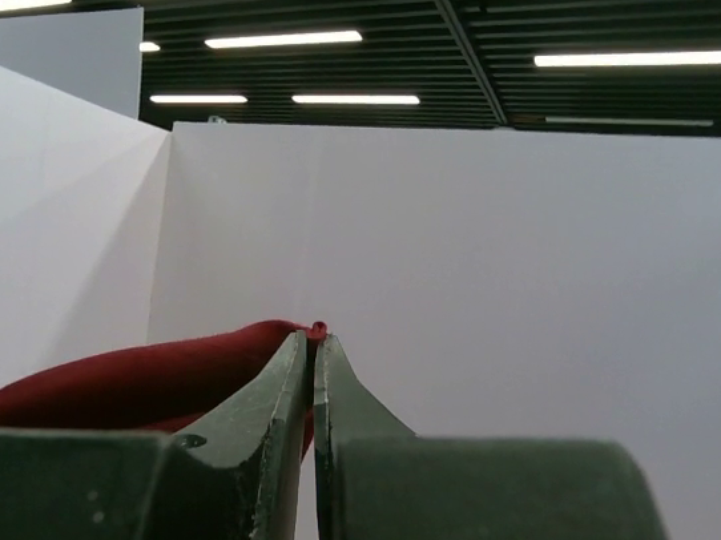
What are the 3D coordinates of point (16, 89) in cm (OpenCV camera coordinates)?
(-60.2, -31.6, 88.6)

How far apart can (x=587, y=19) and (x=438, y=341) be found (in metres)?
2.293

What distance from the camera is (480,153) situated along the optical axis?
0.925 m

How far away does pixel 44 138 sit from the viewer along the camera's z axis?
93.8cm

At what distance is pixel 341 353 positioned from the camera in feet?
0.408

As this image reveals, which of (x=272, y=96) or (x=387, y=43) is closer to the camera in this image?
(x=387, y=43)

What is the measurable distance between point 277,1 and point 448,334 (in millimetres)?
2659

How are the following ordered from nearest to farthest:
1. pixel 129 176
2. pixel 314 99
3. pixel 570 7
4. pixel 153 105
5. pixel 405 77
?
pixel 129 176, pixel 570 7, pixel 405 77, pixel 314 99, pixel 153 105

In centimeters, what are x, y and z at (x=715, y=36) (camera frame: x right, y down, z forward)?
(164.4, -108.2, 251.2)

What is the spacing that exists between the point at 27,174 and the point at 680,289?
1.109 meters

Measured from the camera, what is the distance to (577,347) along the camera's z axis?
85.4 centimetres

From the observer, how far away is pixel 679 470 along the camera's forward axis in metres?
0.793

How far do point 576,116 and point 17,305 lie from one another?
3586 millimetres

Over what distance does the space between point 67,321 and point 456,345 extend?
77.3cm

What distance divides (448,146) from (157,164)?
2.190 ft

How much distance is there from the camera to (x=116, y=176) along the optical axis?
3.571 feet

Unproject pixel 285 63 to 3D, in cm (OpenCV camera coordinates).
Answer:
(-51.4, -141.1, 357.1)

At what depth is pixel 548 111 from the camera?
3654 mm

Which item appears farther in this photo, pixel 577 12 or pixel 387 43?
pixel 387 43

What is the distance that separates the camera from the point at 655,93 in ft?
10.110

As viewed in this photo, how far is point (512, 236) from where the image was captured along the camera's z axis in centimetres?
90.0

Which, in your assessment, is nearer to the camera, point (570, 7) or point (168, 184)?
point (168, 184)

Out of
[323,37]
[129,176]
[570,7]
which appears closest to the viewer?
[129,176]
